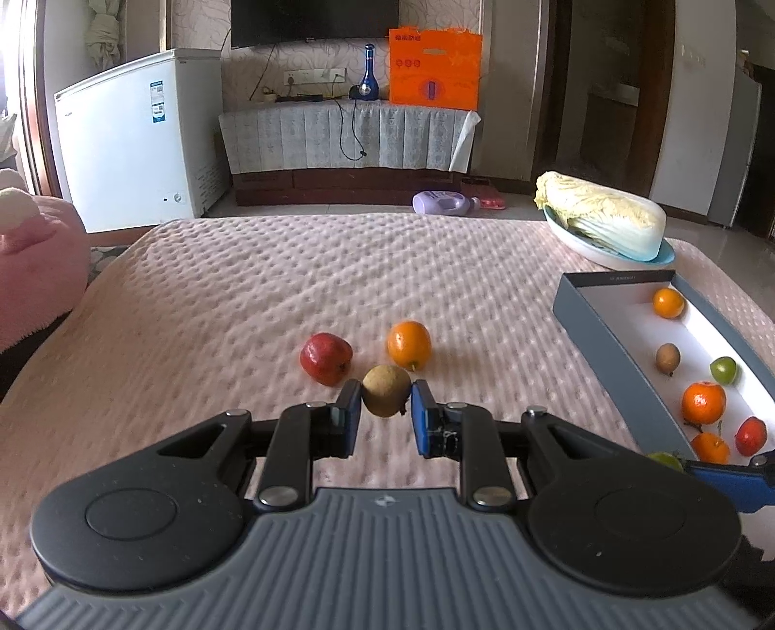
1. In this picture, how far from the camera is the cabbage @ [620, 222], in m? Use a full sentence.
The cabbage @ [620, 222] is at a depth of 0.386 m.
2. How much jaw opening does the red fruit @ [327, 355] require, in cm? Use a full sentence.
The breadth of the red fruit @ [327, 355] is about 3.5 cm.
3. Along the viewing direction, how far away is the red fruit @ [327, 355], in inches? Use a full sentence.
The z-distance from the camera to the red fruit @ [327, 355] is 9.1 in.
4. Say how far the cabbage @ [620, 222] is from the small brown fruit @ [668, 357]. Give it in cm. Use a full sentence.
The 3D distance between the cabbage @ [620, 222] and the small brown fruit @ [668, 357] comes to 22.4 cm.
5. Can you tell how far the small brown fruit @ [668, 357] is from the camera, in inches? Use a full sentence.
The camera is separated from the small brown fruit @ [668, 357] by 9.2 in.
